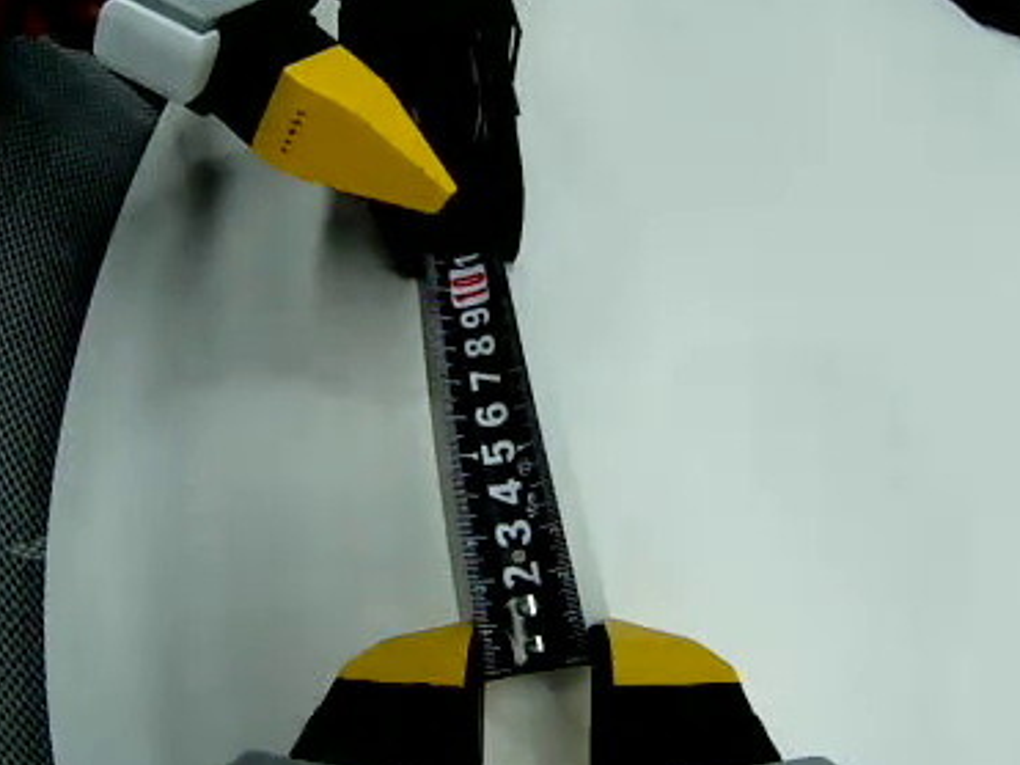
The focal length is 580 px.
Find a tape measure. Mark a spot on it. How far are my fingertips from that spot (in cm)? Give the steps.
Where the fingertips would meet: at (555, 601), depth ~ 12.5 cm
Tape measure: at (507, 524), depth ~ 11.4 cm
Ahead = object depth - fingertip depth = 11.4 - 12.5 = -1.1 cm
Right of the fingertips ~ -1.0 cm
Down from the fingertips ~ -2.3 cm
Straight-line distance = sqrt(ahead**2 + right**2 + down**2) = sqrt((-1.1)**2 + (-1.0)**2 + (-2.3)**2) = 2.7 cm
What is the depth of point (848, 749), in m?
0.10
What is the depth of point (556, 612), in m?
0.10
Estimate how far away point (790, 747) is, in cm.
10.5
